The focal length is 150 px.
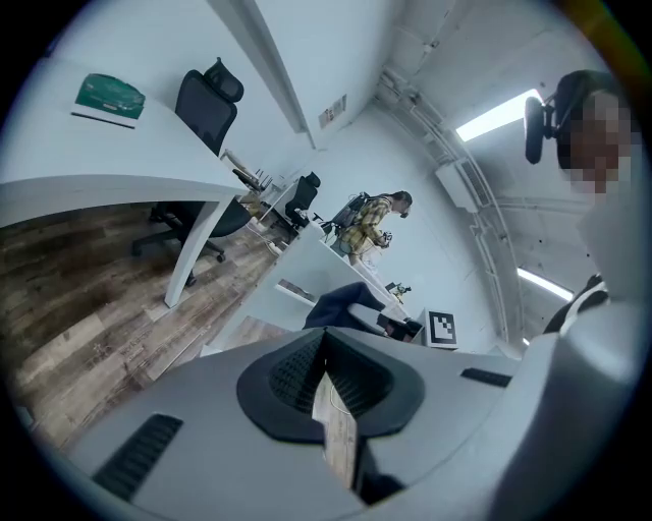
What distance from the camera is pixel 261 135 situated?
1.39 m

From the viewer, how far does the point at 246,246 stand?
1463 mm

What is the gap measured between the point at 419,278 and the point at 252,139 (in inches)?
141.16

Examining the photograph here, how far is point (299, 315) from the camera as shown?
0.34 m

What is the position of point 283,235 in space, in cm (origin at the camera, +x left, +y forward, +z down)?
(64.1, 240.6, -34.0)

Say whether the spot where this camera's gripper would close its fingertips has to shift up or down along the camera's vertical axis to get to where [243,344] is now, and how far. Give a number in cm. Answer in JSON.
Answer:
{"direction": "down", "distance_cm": 46.6}

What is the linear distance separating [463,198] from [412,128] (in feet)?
5.12

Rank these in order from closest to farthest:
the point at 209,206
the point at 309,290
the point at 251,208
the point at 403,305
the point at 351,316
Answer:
the point at 351,316 < the point at 309,290 < the point at 209,206 < the point at 251,208 < the point at 403,305

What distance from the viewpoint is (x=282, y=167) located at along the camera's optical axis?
7.303 ft

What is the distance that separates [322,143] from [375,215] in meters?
1.90

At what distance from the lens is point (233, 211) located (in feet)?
2.83

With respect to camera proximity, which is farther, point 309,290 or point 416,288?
point 416,288

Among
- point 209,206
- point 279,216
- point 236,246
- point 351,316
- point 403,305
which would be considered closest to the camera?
point 351,316

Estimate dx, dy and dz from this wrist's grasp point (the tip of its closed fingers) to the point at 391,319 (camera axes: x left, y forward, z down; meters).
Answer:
(-0.098, 0.110, 0.044)

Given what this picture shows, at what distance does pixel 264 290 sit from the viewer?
27.4cm

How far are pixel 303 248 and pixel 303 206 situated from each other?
7.642ft

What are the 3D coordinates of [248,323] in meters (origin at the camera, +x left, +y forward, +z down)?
(0.497, 0.907, 0.437)

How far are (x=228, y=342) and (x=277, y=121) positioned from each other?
2.11 metres

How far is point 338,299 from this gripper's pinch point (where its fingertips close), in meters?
0.15

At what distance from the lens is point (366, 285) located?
0.26 metres

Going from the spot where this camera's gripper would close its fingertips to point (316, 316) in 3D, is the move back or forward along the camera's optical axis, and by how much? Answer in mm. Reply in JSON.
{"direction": "forward", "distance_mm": 144}

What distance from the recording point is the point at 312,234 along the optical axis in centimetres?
24.7

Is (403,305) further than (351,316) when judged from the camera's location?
Yes

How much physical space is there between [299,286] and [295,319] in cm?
10.1

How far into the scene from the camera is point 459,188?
76.90 inches

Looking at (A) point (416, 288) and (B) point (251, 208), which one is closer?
(B) point (251, 208)

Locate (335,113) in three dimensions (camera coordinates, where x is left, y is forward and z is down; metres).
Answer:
(-0.178, 1.812, -2.158)
